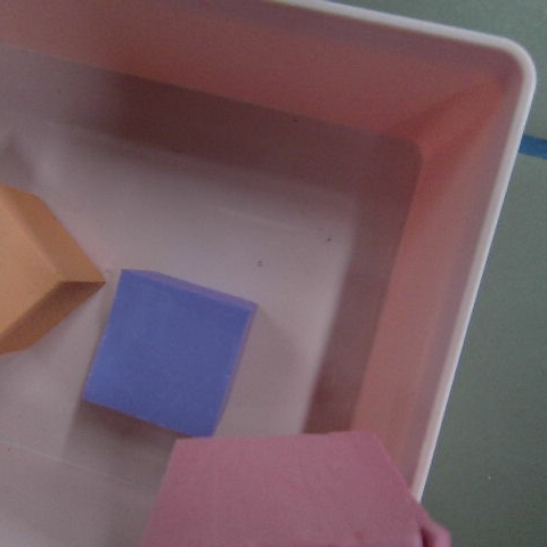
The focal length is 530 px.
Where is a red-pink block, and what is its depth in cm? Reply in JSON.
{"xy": [298, 490], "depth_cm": 12.4}
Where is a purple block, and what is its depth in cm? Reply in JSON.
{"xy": [171, 344], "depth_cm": 23.1}
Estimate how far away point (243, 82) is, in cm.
26.7
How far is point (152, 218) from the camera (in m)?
0.295
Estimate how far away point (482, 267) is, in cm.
18.1
